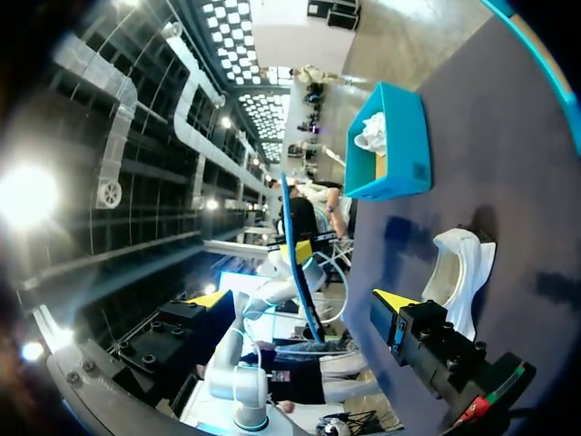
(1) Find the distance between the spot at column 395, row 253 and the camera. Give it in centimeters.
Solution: 56.7 centimeters
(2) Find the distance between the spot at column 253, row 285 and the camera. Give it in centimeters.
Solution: 193.6 centimeters
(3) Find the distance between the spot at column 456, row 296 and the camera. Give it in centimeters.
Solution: 20.0 centimeters
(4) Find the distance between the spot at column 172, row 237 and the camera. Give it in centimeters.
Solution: 527.6 centimeters
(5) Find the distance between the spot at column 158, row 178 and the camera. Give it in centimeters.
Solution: 415.2 centimeters
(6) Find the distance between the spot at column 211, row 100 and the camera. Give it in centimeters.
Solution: 521.3 centimeters
